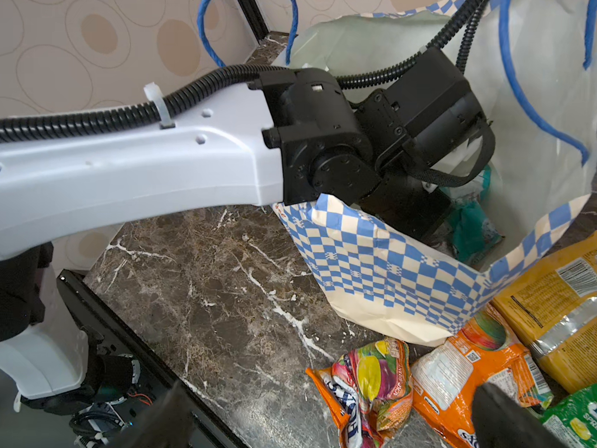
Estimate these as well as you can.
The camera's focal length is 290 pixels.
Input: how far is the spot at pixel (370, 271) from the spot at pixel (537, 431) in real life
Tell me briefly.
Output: Estimated: 7.0 inches.
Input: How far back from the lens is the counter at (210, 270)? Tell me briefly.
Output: Looks like 21.6 inches.
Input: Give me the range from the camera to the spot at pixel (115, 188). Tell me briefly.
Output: Around 6.7 inches.
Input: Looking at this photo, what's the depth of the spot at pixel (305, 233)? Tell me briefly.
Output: 9.1 inches.
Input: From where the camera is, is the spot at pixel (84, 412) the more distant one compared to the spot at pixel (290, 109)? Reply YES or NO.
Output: YES
